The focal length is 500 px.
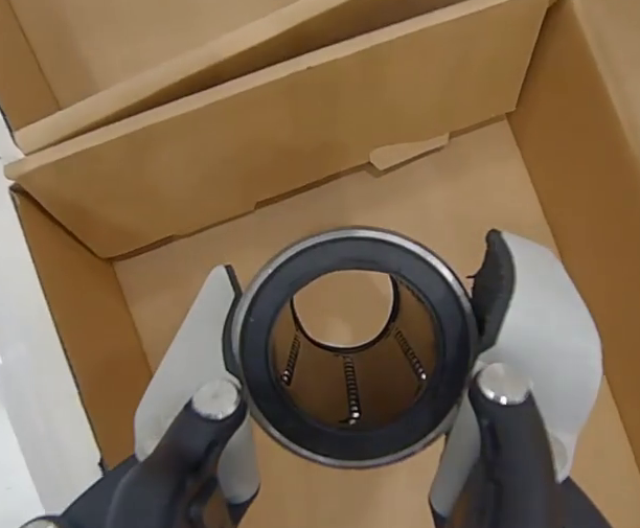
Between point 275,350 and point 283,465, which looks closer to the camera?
point 275,350

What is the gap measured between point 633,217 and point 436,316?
117 mm

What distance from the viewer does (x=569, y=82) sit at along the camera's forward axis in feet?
0.597

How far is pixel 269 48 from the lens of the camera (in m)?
0.178

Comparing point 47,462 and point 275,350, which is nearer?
point 275,350

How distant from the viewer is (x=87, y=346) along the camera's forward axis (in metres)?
0.183

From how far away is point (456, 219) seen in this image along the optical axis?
23.3 cm

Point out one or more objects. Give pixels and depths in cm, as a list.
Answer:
- linear bearing (345,392): 11.5 cm

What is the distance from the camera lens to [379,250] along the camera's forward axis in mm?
102

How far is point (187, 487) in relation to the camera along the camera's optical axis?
0.251ft

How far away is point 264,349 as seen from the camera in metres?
0.103

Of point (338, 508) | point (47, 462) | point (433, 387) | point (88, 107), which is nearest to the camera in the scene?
point (433, 387)

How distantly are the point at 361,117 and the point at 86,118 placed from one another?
0.328ft

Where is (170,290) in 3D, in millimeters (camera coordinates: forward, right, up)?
(234, -70, -12)

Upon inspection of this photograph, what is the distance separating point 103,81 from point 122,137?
0.091 metres

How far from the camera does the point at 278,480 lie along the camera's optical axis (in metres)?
0.230

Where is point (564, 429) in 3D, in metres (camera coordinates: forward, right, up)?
(0.084, 0.042, -0.029)

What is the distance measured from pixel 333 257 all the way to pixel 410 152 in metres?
0.137
